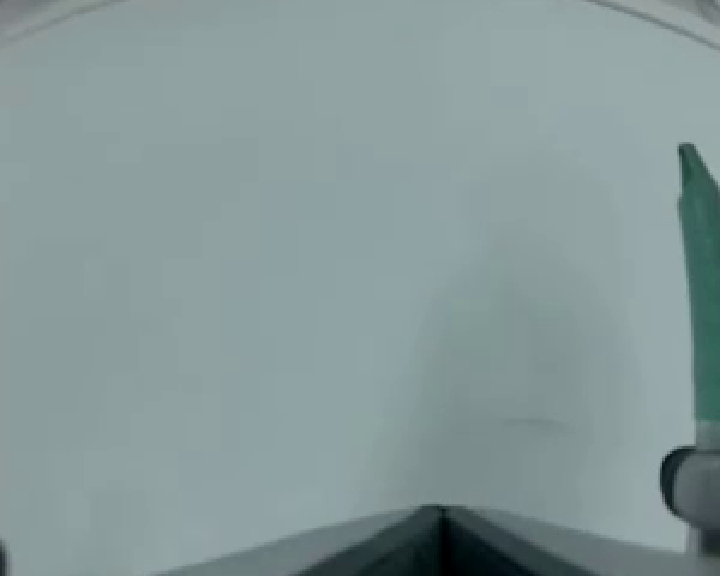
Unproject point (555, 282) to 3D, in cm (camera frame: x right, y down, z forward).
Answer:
(23.5, -1.1, 39.8)

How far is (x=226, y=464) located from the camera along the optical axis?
0.374 meters

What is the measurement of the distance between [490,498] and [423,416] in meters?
0.113

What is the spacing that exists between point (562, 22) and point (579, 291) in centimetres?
64.8

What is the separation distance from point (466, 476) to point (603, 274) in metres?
0.301

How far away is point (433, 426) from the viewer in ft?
1.170

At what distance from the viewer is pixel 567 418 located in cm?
33.5

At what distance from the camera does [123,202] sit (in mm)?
540

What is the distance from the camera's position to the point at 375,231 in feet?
1.491

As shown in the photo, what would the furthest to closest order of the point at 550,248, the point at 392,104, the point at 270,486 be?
the point at 392,104 > the point at 550,248 > the point at 270,486

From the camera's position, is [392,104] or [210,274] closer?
[210,274]

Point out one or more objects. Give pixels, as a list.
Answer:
- green handle (711, 298)

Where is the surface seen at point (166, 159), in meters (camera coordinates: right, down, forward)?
(-0.312, -0.208, 0.559)

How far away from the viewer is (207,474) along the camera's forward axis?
37.3 centimetres

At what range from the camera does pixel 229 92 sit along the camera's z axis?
601mm

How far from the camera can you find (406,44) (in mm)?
604

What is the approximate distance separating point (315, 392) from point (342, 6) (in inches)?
30.18

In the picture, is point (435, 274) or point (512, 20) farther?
point (512, 20)
